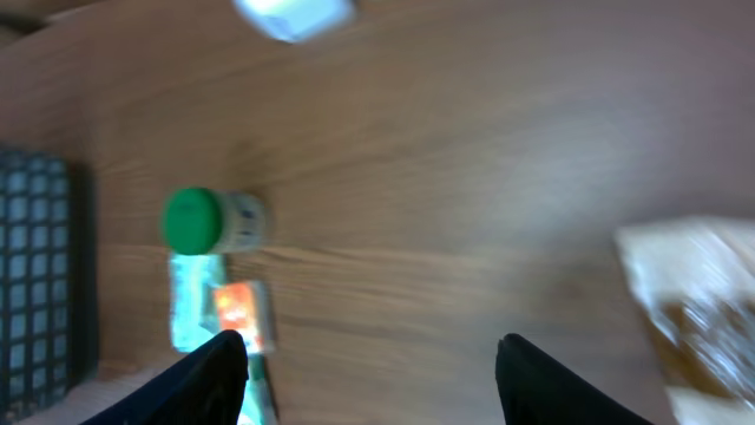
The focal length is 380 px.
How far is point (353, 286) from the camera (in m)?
0.373
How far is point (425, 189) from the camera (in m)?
0.345
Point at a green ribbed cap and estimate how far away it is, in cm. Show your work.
Position in the image: (192, 214)
Opposite edges: (192, 188), (192, 254)
Size in pixels = 254 - 188 = 66 px
True size: about 6.2 cm
Distance from the camera = focal length * true size / size in pixels = 380 * 6.2 / 66 = 35.7 cm
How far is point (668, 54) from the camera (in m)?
0.269
